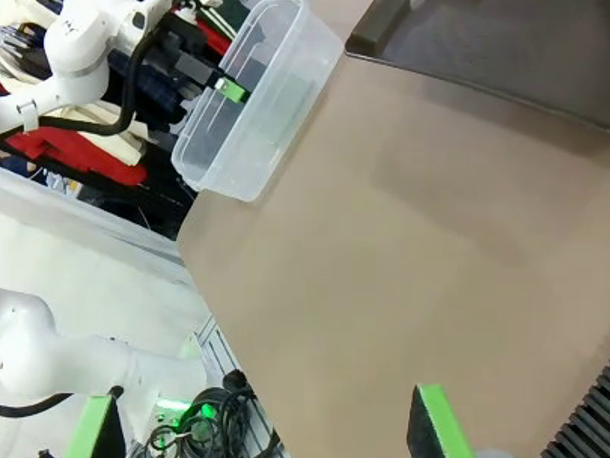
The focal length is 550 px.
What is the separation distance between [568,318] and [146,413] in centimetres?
79.1

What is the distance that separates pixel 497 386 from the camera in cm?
40.4

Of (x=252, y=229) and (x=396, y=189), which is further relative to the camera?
(x=252, y=229)

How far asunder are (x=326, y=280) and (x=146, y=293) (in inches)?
63.52

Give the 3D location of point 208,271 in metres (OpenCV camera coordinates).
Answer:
(-0.158, 0.070, 0.883)

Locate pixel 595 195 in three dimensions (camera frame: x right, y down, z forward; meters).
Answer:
(0.236, -0.029, 0.398)

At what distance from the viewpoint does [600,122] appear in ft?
1.103

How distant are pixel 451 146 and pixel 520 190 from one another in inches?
4.50

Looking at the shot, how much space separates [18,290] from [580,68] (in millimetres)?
1963

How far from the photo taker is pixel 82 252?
191.8 centimetres

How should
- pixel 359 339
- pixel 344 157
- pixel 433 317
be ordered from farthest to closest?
pixel 344 157
pixel 359 339
pixel 433 317

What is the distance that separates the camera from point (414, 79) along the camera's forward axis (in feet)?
2.138

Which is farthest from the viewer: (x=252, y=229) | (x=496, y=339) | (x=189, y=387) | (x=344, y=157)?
(x=189, y=387)

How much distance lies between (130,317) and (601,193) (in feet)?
6.455

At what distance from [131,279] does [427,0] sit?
1756 millimetres

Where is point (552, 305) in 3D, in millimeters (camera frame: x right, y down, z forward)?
(195, 58, 395)

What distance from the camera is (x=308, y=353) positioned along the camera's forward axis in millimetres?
610

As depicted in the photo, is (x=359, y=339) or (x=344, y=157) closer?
(x=359, y=339)

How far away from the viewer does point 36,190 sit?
2.136m

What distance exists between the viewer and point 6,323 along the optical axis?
32.05 inches

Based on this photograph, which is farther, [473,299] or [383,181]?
[383,181]

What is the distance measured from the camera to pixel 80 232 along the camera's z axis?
6.611ft

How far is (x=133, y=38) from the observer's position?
30.24 inches
